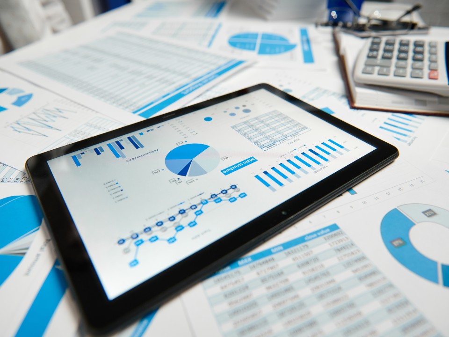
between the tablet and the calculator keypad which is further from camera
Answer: My answer is the calculator keypad.
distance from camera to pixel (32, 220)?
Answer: It's 26.9cm away.
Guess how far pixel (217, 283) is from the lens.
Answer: 23.3cm.
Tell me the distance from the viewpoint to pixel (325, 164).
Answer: That's 29.1cm.
